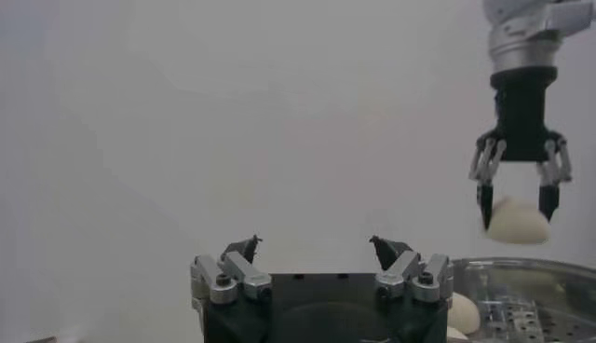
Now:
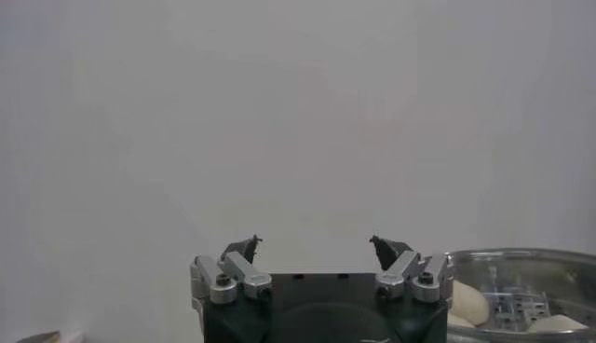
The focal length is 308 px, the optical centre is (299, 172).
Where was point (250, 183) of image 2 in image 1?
[248, 190]
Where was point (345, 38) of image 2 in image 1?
[342, 49]
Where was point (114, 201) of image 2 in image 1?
[112, 208]
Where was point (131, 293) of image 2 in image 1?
[128, 298]
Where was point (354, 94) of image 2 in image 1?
[350, 104]
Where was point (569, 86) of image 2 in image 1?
[560, 97]
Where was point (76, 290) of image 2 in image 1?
[73, 295]
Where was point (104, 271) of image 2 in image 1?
[102, 277]
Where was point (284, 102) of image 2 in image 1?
[281, 110]
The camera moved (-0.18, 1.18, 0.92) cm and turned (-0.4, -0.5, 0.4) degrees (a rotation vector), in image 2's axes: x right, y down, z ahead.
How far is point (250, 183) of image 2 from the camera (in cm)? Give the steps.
Match in image 1: (248, 190)
Lens distortion: small
Corrected for the turn = (248, 190) rotated by (0.4, 0.5, -0.4) degrees = (251, 188)
Parallax in y = 188 − 183 = 5 px, too small to triangulate
Estimated depth ≈ 65.8 cm
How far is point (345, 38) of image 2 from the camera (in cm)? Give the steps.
Match in image 1: (342, 49)
Lens distortion: small
Corrected for the turn = (342, 49) rotated by (0.4, 0.5, -0.4) degrees = (344, 46)
Parallax in y = 46 − 38 = 8 px, too small to triangulate
Estimated depth ≈ 64.2 cm
